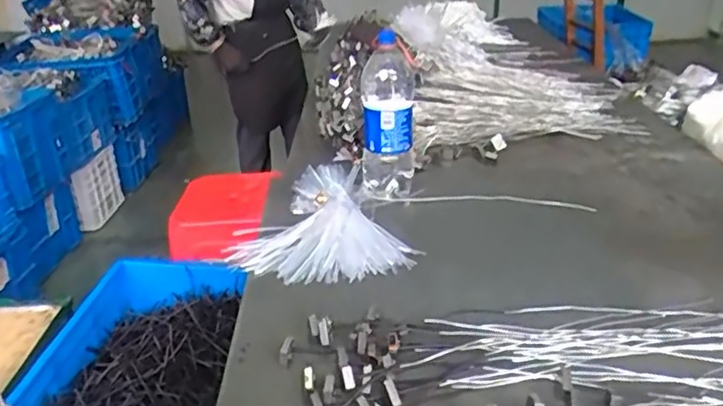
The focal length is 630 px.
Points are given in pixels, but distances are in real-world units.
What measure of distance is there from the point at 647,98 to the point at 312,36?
1.27 m

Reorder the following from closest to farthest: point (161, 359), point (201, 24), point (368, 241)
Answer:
point (368, 241), point (161, 359), point (201, 24)

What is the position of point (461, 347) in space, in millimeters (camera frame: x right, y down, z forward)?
(134, 196, 848)

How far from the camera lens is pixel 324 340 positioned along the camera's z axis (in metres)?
0.86

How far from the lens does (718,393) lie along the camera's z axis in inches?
28.93

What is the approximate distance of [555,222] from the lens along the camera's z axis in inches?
49.28

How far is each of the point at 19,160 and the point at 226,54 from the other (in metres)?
0.84

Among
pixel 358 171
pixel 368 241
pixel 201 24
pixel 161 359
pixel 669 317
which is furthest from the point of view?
pixel 201 24

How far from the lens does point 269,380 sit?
0.82m

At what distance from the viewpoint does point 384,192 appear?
4.404ft

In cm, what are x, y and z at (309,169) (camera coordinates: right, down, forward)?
(-10.8, -6.9, 129.4)

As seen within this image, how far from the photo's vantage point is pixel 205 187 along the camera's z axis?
64.46 inches

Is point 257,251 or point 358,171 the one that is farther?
point 358,171

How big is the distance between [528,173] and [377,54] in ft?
1.60

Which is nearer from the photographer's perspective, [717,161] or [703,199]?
[703,199]

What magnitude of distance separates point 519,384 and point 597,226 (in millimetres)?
533

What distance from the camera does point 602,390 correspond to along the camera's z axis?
2.538 feet

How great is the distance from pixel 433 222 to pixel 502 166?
1.014ft

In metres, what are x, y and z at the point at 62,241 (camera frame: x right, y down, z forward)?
(-1.213, 0.157, 2.555)

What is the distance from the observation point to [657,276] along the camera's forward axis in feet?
3.51

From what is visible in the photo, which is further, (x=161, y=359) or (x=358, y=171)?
(x=358, y=171)

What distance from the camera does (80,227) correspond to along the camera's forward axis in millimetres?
2734

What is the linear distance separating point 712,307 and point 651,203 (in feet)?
1.35
